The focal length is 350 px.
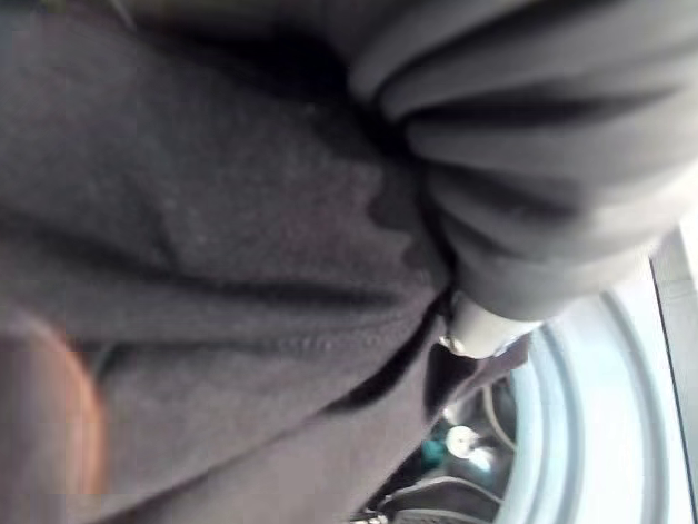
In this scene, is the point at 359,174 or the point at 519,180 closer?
the point at 519,180

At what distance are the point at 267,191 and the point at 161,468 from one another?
0.181 ft

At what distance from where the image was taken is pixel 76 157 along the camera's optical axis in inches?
2.40

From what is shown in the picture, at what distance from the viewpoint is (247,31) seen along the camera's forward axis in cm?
6.4

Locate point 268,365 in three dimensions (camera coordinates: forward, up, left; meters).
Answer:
(0.070, -0.021, 0.016)

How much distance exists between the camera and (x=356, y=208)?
2.93 inches

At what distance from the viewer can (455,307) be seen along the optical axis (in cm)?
7.9

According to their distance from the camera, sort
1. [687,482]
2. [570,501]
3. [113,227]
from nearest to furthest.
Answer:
1. [113,227]
2. [687,482]
3. [570,501]

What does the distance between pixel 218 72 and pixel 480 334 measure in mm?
76

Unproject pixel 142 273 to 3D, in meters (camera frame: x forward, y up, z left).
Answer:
(0.062, -0.002, 0.036)

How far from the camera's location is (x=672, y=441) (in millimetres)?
186

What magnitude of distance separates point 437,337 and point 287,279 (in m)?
0.040

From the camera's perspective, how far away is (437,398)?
9.9 centimetres

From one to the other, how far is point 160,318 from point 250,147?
0.036 meters

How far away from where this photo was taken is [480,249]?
0.206 ft

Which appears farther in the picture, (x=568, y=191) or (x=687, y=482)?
(x=687, y=482)

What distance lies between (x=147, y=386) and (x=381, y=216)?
2.17 inches

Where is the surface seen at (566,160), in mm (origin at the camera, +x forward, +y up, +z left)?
(44, 13, -28)

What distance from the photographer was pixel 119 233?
6.3 centimetres

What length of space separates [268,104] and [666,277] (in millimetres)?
277

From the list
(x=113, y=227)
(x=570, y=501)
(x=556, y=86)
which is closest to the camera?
(x=556, y=86)

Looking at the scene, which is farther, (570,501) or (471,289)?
(570,501)

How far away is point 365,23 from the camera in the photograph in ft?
0.166
